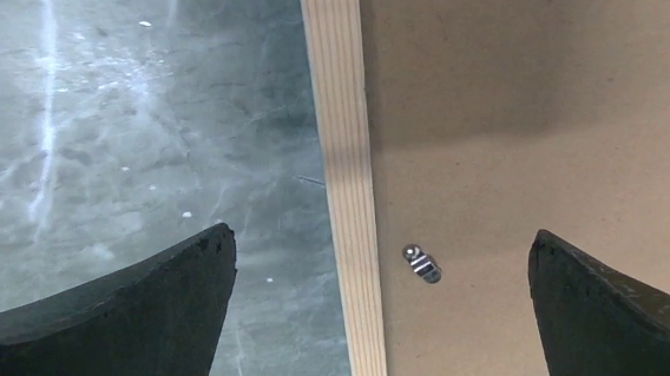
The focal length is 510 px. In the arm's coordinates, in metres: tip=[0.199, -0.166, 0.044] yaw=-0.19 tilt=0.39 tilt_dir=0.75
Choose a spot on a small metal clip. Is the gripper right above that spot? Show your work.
Small metal clip: at (422, 262)
Spot straight below the gripper: (361, 173)
Error right in the picture: about 0.026 m
Error up in the picture: about -0.051 m
Picture right, in the arm's axes = (cos(yaw), sin(yaw)) = (cos(-0.19), sin(-0.19)) = (0.982, -0.189)
Picture up, in the arm's axes = (-sin(yaw), cos(yaw)) = (0.189, 0.982)
Move = error right * picture right + error up * picture up = 0.026 * (0.982, -0.189) + (-0.051) * (0.189, 0.982) = (0.016, -0.055) m
New position = tip + move = (0.199, -0.166) + (0.016, -0.055) = (0.215, -0.221) m
Length of the move = sqrt(0.016^2 + (-0.055)^2) = 0.057 m
Lined up (within 0.02 m)? 0.057 >= 0.02, so no
